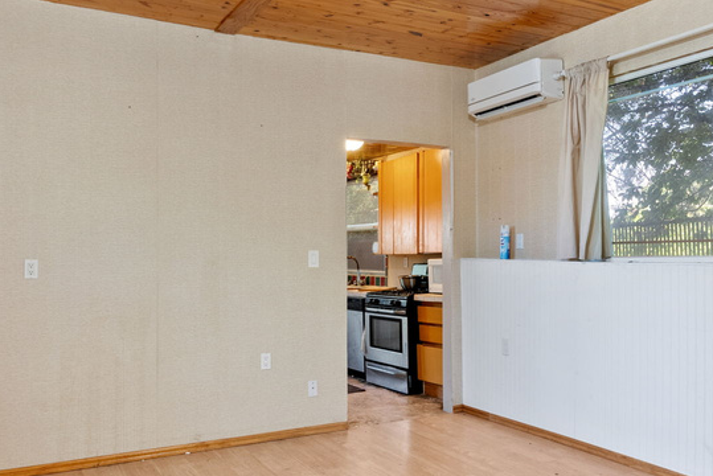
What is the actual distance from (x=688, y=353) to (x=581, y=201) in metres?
1.10

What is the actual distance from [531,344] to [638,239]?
93 cm

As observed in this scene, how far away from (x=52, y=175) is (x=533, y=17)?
113 inches

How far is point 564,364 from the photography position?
395cm

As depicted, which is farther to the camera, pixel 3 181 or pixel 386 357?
pixel 386 357

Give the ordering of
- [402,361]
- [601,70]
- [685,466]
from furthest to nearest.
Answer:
[402,361], [601,70], [685,466]

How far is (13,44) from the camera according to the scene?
3.60 meters

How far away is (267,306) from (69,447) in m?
1.36

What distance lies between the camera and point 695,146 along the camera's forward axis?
11.4ft

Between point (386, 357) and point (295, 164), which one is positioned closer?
point (295, 164)

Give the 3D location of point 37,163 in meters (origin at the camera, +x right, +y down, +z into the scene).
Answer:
(-1.69, -0.39, 3.61)

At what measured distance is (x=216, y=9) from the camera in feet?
12.5

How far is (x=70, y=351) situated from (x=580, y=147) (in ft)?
10.3

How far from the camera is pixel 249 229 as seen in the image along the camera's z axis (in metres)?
4.15

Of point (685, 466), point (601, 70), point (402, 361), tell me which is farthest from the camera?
point (402, 361)

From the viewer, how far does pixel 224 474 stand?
3495 mm

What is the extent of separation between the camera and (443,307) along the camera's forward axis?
4.91 meters

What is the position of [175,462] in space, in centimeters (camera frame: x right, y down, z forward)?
(-102, 127, 371)

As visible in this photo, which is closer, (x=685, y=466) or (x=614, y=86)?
(x=685, y=466)

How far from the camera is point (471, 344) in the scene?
4745 millimetres

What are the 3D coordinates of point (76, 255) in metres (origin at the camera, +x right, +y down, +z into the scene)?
(-1.53, 0.10, 3.67)

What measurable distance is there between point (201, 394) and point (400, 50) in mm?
2587

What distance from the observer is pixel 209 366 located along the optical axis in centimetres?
399
